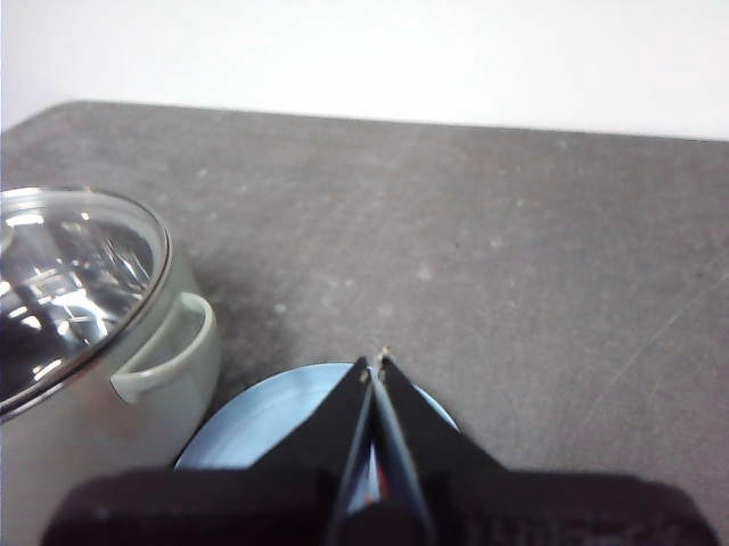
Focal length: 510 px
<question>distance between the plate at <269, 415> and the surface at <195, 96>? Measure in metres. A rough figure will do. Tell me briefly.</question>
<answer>~0.68 m</answer>
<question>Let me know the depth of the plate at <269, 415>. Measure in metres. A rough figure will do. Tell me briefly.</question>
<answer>0.39 m, roughly.</answer>
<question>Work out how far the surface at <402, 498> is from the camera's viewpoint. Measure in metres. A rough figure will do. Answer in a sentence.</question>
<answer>It's 0.09 m away.</answer>
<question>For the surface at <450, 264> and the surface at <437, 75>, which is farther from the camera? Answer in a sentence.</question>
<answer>The surface at <437, 75> is further.</answer>
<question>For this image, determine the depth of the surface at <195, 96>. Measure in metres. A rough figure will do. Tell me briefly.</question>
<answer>Approximately 0.88 m.</answer>
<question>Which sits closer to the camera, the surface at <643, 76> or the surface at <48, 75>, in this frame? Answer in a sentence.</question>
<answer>The surface at <643, 76> is nearer.</answer>
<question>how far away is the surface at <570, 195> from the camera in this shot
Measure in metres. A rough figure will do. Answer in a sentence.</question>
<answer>That's 0.59 m.</answer>
